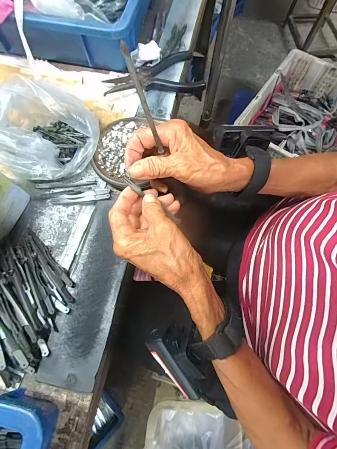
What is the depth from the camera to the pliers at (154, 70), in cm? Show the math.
Edges: (102, 82), (203, 80)
Actual size parallel to the image plane ≈ 16.2 cm
Apparent size = √((203 - 102)² + (82 - 80)²) = 101 px
Focal length ≈ 250 px
Distance = focal length × actual size / apparent size = 250 × 16.2 / 101 = 40.1 cm
